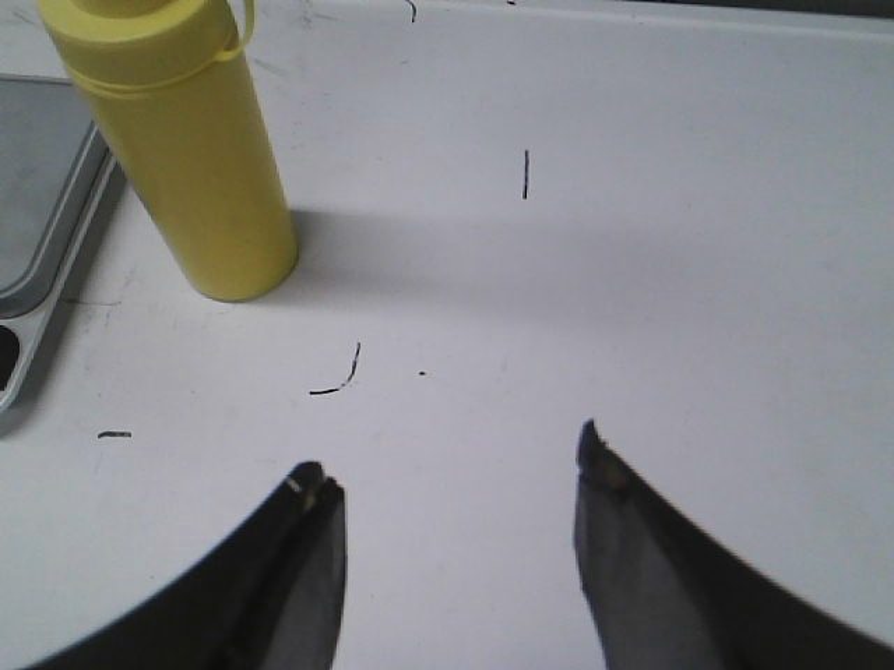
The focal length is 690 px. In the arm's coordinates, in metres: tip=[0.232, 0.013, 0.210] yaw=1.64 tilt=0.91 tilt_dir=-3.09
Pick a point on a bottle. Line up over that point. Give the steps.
Bottle: pixel (157, 66)
Going straight down, the gripper lands at: (452, 648)
Offset right in the picture ≈ -0.100 m
Offset up in the picture ≈ 0.163 m
Picture right, in the arm's axes = (cos(yaw), sin(yaw)) = (cos(1.64), sin(1.64)) = (-0.069, 0.998)
Picture up, in the arm's axes = (-sin(yaw), cos(yaw)) = (-0.998, -0.069)
Move = offset right · picture right + offset up · picture up = -0.100 · (-0.069, 0.998) + 0.163 · (-0.998, -0.069) = (-0.156, -0.111) m
New position = tip + move = (0.232, 0.013) + (-0.156, -0.111) = (0.076, -0.098) m
Distance to move = √((-0.156)² + (-0.111)²) = 0.191 m
Lined up to begin with (within 0.02 m)? 0.191 ≥ 0.02, so no
